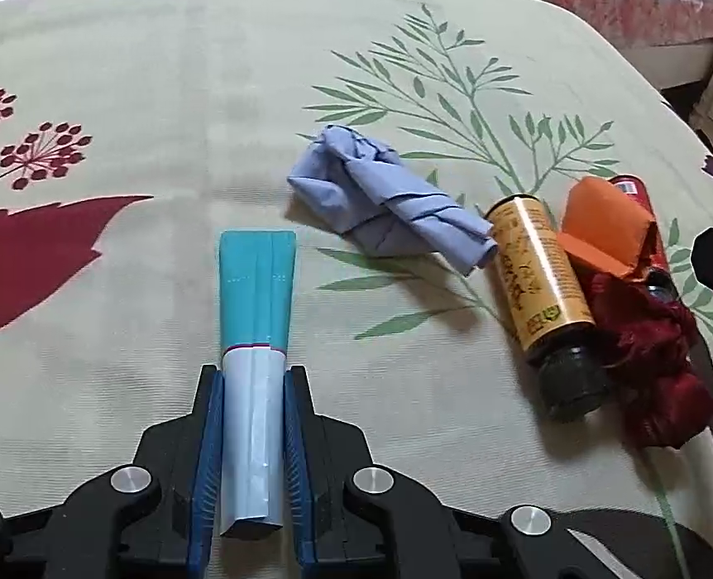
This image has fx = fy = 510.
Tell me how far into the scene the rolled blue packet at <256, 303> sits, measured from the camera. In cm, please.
The rolled blue packet at <256, 303> appears at a camera distance of 13.1cm.
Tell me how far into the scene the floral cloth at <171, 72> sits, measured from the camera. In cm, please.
The floral cloth at <171, 72> appears at a camera distance of 21.8cm.
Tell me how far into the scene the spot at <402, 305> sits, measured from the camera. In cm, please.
The spot at <402, 305> appears at a camera distance of 15.7cm.
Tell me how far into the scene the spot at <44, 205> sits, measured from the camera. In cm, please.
The spot at <44, 205> appears at a camera distance of 15.5cm.
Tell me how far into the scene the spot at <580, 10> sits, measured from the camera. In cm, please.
The spot at <580, 10> appears at a camera distance of 79.6cm.
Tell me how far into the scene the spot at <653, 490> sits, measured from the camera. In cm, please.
The spot at <653, 490> appears at a camera distance of 13.3cm.
